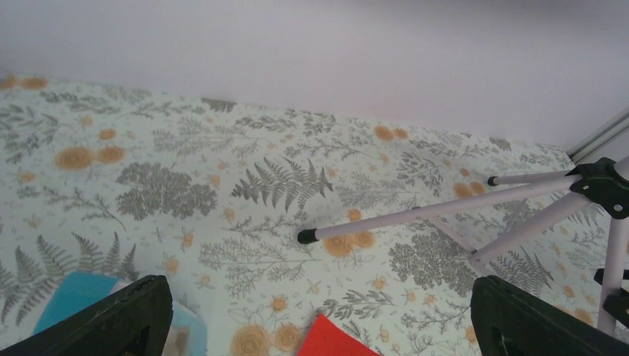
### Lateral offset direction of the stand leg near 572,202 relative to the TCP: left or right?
Right, as far as I can tell.

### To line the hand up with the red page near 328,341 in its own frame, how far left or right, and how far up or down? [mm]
The sideways and vertical offset from the gripper's axis to the red page near 328,341 is 11 millimeters right and 252 millimeters down.

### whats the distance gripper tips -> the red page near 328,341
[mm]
309 millimeters away.

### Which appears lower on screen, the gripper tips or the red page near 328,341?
In the picture, the red page near 328,341 appears lower than the gripper tips.

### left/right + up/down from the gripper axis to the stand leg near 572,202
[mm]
It's 247 millimeters right and 82 millimeters down in the gripper's frame.

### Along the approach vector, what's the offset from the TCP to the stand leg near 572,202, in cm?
20.3 centimeters along the approach axis.

